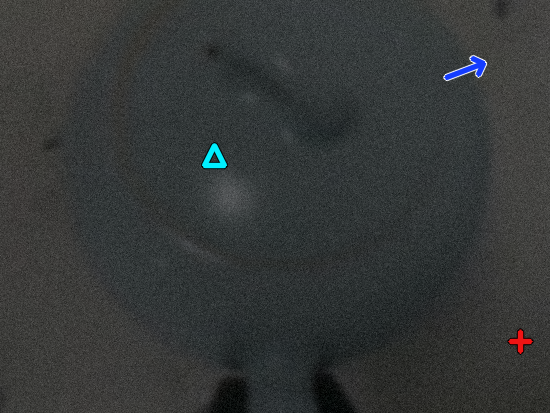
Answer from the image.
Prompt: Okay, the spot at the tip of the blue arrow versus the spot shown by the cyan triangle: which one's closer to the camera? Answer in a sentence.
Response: In this photo, of the spot at the tip of the blue arrow and the spot shown by the cyan triangle, the one closer to the camera is the spot shown by the cyan triangle.

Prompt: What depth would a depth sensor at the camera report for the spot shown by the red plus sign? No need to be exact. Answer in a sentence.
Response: The spot shown by the red plus sign sits 28 cm from the camera.

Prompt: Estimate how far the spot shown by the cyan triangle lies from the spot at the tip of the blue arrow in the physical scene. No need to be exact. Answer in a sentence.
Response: The Euclidean distance from the spot at the tip of the blue arrow to the spot shown by the cyan triangle measures 12 cm.

